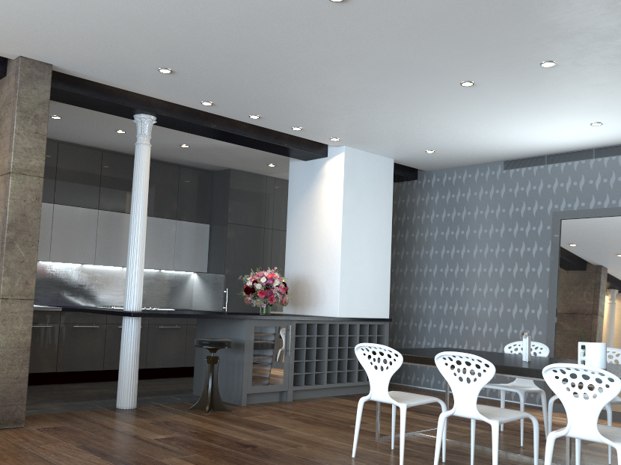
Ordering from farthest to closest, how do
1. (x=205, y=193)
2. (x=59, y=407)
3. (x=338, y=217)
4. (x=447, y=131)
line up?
1. (x=205, y=193)
2. (x=338, y=217)
3. (x=447, y=131)
4. (x=59, y=407)

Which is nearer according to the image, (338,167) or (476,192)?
(338,167)

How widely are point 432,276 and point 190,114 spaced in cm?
412

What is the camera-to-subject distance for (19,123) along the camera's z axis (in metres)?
5.32

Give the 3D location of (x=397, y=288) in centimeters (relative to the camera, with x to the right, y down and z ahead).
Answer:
(125, 80, 953)

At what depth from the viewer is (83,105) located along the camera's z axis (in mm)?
6358

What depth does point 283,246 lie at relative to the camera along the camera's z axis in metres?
10.3

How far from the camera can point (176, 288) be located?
981 cm

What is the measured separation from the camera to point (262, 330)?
278 inches

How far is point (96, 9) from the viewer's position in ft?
14.5

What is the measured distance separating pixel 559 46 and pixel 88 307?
6.26m

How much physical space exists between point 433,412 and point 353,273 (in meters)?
1.89

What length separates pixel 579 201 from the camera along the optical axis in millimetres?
7763

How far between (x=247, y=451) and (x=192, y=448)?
40 cm

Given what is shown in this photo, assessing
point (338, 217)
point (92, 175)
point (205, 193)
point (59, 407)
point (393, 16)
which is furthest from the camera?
point (205, 193)

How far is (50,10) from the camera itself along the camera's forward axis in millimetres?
4480

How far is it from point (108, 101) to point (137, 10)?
1.93 meters

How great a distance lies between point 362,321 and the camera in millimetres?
8092

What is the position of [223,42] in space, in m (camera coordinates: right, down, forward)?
(-0.65, -1.41, 4.93)

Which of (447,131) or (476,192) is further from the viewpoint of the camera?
(476,192)

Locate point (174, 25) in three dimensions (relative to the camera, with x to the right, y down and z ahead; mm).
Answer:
(-956, -1455, 4662)

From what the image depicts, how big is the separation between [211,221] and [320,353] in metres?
3.07
